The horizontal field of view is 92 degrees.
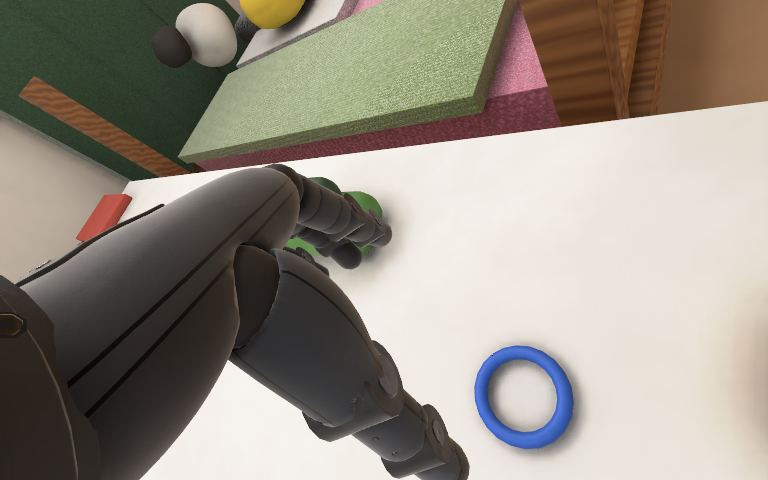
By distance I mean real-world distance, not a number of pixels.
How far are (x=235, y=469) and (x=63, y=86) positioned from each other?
1.94 metres

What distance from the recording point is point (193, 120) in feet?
6.71

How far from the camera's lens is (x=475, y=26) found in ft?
2.72

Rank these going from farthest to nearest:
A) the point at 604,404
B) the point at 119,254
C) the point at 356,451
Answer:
the point at 356,451 > the point at 604,404 > the point at 119,254

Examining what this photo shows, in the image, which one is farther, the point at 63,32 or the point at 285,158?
the point at 63,32

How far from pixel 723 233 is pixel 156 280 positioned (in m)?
0.37

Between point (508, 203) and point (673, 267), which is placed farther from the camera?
point (508, 203)

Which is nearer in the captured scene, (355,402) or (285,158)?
(355,402)

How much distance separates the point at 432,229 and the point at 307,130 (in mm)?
745

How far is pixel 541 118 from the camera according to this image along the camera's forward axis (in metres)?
0.77

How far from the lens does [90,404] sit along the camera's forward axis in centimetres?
5.0

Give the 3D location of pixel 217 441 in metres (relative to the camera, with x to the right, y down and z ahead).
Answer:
(-0.222, 0.268, 0.493)

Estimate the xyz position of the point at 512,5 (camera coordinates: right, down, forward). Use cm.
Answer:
(29.1, -53.2, 83.9)

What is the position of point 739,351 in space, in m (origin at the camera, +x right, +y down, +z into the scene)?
(0.238, 0.075, 0.248)

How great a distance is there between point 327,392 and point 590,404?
26.8cm

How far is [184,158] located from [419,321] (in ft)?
5.37

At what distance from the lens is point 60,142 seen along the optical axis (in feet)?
5.34

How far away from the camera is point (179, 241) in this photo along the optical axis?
0.07 m

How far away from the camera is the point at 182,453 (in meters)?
0.52

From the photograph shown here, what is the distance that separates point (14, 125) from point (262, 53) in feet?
3.65

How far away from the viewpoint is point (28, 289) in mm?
60

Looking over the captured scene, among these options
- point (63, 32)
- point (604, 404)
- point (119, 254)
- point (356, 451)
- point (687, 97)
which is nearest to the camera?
point (119, 254)

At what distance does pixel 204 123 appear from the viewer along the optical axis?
5.504ft
